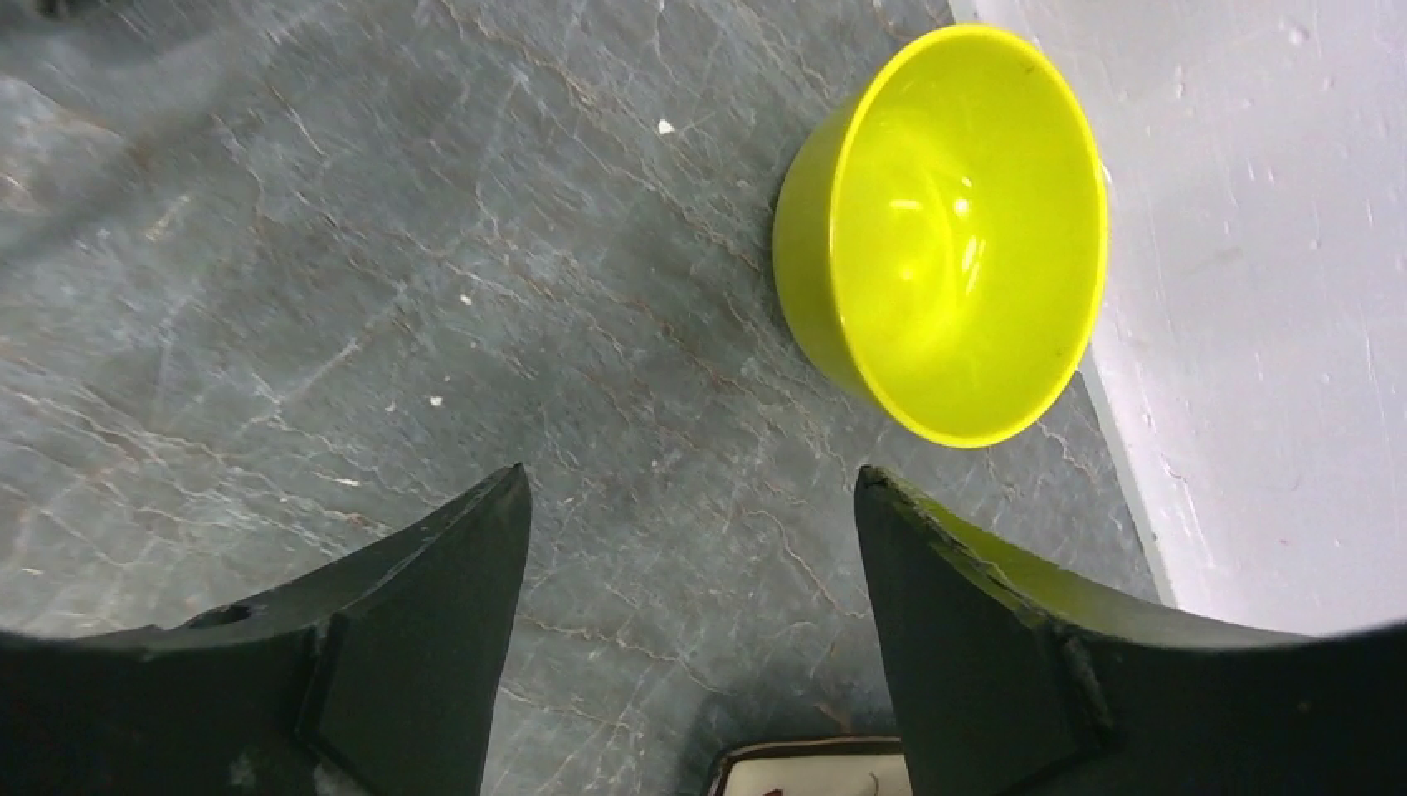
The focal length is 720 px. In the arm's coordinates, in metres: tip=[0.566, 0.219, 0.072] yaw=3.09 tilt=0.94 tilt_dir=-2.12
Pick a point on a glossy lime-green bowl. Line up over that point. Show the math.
Glossy lime-green bowl: pixel (948, 232)
Where the gripper would land: (581, 443)
Error right in the image ≈ 0.127 m
Error up in the image ≈ 0.064 m
Image right, in the arm's axes = (cos(yaw), sin(yaw)) = (cos(3.09), sin(3.09)) = (-0.999, 0.052)
Image up, in the arm's axes = (-sin(yaw), cos(yaw)) = (-0.052, -0.999)
Move = error right * image right + error up * image up = 0.127 * (-0.999, 0.052) + 0.064 * (-0.052, -0.999) = (-0.130, -0.057) m
Goal = tip + move = (0.566, 0.219) + (-0.130, -0.057) = (0.436, 0.162) m
Distance to move = sqrt((-0.130)^2 + (-0.057)^2) = 0.142 m
Lined up before moving (within 0.02 m)? 0.142 >= 0.02, so no
